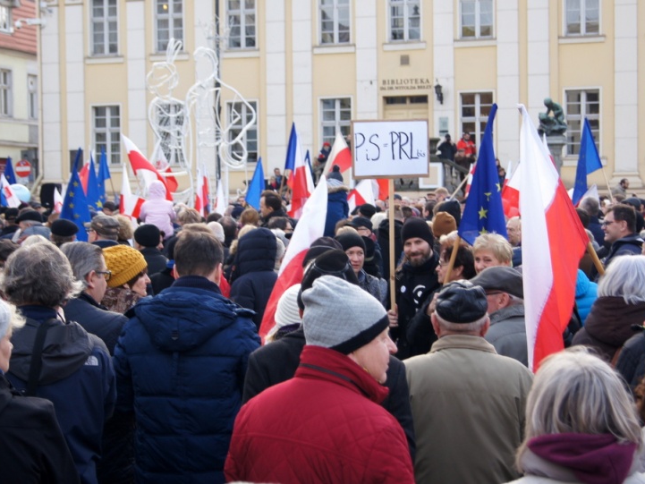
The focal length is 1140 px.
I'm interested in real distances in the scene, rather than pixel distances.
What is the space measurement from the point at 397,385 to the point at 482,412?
45 centimetres

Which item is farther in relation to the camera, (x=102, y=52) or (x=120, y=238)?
(x=102, y=52)

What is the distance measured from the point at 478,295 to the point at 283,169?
102 ft

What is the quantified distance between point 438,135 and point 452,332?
30774 millimetres

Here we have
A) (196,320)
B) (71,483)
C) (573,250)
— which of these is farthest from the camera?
(573,250)

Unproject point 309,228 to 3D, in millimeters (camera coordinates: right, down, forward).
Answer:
(-89, -89, 7554)

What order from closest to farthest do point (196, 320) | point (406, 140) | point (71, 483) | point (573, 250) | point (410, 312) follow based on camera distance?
point (71, 483) < point (196, 320) < point (573, 250) < point (410, 312) < point (406, 140)

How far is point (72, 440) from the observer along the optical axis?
484 centimetres

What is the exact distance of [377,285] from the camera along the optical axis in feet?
26.7

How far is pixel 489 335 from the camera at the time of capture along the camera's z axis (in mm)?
5824

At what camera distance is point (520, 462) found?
3236 mm

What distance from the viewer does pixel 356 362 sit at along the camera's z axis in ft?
12.1

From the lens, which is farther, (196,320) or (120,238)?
(120,238)

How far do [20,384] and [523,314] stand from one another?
265cm

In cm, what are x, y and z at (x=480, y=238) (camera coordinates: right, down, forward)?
(98, -2, 706)

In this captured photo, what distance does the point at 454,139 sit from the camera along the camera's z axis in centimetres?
3513

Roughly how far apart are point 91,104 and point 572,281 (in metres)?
33.6

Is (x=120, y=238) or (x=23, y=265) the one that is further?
(x=120, y=238)

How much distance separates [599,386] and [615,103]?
32.3 m

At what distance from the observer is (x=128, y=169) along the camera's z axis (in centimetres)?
3882

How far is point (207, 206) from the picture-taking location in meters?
20.7

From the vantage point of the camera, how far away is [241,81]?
3670 centimetres

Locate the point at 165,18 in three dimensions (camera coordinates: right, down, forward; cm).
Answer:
(-517, -735, 3736)
